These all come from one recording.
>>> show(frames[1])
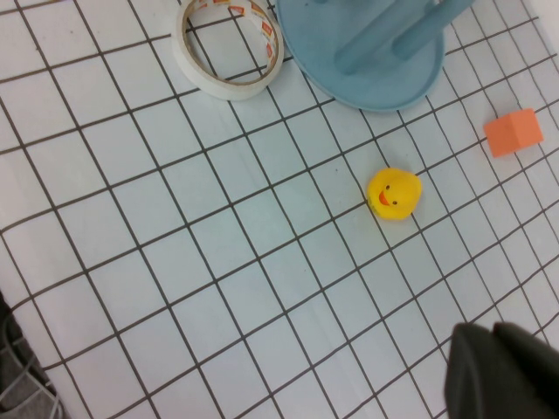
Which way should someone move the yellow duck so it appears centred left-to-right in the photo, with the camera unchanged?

left

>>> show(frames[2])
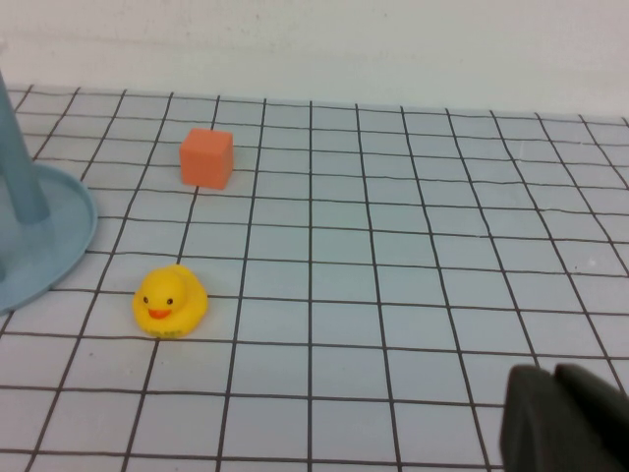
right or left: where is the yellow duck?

left

